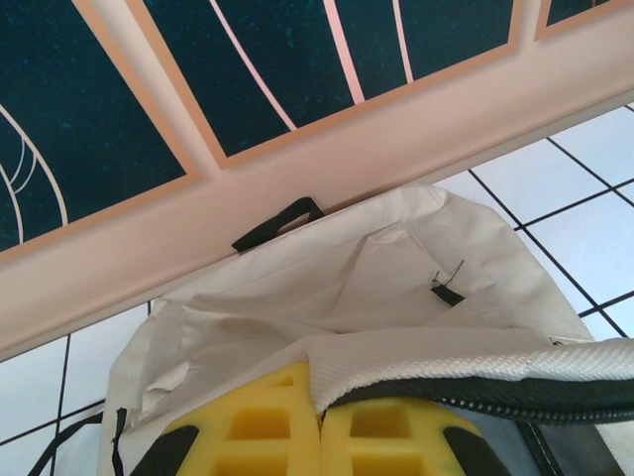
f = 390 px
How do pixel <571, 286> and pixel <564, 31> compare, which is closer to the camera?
pixel <571, 286>
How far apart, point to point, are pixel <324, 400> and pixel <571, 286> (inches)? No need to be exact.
14 in
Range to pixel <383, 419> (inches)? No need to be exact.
3 in
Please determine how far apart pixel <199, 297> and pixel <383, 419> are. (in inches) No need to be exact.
15 in
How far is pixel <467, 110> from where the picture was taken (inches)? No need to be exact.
17 in
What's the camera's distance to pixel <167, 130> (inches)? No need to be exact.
14 in
